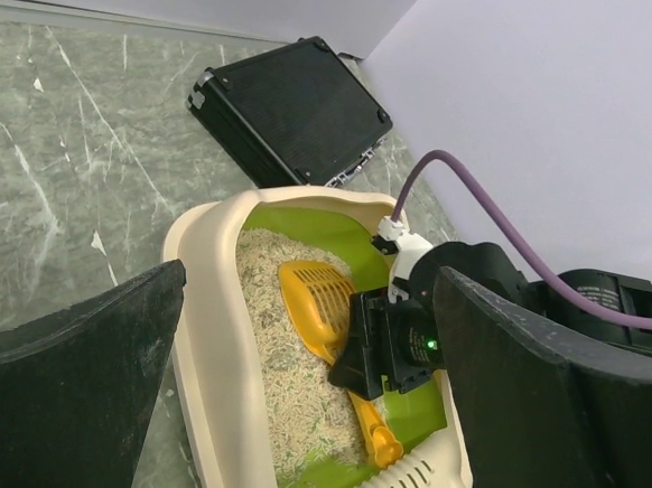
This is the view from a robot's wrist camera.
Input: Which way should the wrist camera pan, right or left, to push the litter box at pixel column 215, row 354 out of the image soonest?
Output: right
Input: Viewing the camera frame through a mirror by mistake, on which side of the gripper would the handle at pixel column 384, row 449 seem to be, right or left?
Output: left
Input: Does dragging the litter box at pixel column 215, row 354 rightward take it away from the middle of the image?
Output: no
